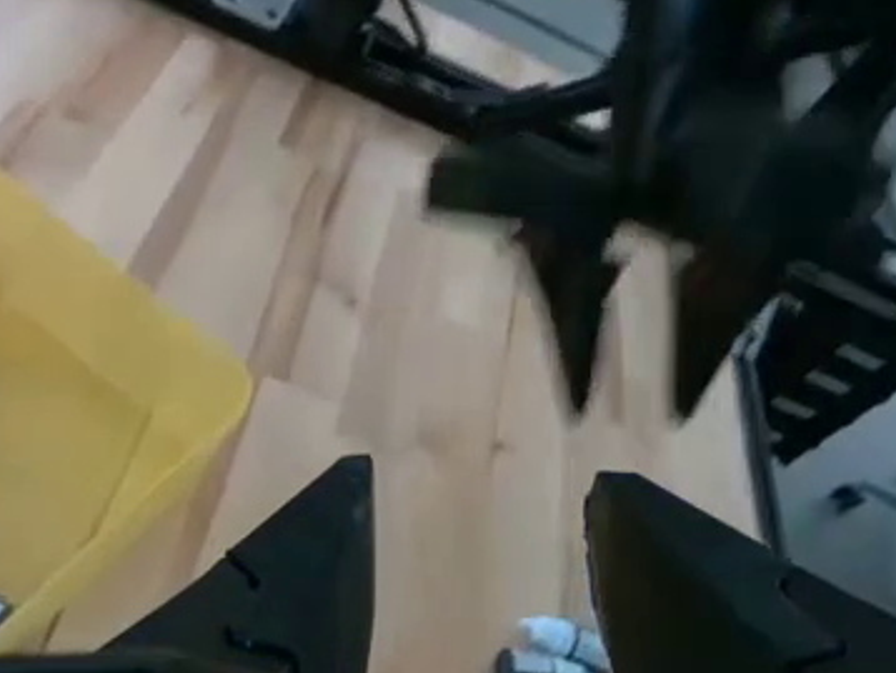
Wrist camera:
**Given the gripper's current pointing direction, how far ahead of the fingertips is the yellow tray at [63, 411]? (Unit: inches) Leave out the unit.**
9.5

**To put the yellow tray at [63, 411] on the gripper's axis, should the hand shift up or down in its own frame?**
down

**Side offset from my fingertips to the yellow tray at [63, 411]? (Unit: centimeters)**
17.3 to the left

